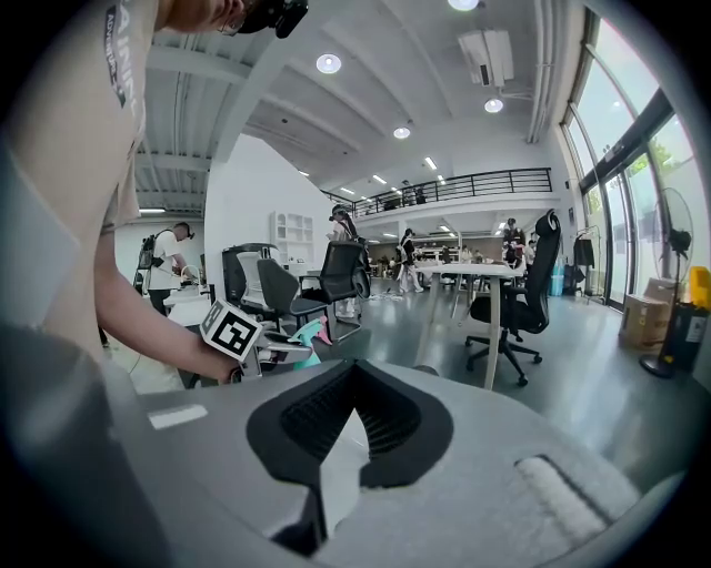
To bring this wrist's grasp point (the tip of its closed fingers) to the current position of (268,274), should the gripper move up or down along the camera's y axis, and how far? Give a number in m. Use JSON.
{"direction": "up", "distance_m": 0.097}

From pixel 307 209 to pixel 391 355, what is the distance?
3.846 metres

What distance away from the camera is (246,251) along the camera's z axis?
6.286 feet

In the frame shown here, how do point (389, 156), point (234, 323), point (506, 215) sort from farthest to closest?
point (389, 156) > point (506, 215) > point (234, 323)

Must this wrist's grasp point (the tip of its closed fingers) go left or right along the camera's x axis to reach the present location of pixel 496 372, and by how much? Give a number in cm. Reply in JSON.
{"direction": "right", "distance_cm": 104.1}

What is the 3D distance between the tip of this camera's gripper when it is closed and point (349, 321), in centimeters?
209.5

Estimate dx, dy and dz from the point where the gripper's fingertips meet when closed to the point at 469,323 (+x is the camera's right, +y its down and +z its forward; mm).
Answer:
(657, 191, 730)

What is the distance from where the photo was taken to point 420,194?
5.685m

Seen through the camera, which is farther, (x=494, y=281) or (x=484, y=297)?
(x=484, y=297)

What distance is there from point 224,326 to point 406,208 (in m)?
6.365

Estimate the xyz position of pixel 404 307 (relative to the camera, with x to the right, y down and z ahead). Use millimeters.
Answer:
(804, 441, 2639)

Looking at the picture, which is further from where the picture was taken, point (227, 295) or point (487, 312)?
point (227, 295)

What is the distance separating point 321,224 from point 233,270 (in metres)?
2.811

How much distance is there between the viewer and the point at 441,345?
140.0 centimetres

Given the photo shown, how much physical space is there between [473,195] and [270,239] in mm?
5873

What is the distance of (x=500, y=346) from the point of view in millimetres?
1005

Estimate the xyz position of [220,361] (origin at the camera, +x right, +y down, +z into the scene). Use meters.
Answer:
(-0.210, 0.126, 0.207)

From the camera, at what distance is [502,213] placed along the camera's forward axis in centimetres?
428.4

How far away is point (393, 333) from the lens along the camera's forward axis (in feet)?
5.711

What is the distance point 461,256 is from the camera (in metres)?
4.933

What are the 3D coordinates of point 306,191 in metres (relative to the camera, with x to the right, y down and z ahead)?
(-1.233, -2.248, 3.854)

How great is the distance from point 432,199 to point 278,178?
5.177m

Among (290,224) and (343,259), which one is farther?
(290,224)

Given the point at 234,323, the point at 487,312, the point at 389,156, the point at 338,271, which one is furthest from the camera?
the point at 389,156

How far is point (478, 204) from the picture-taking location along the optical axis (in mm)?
4214

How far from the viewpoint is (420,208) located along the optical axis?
5.333 m

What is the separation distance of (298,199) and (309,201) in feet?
1.090
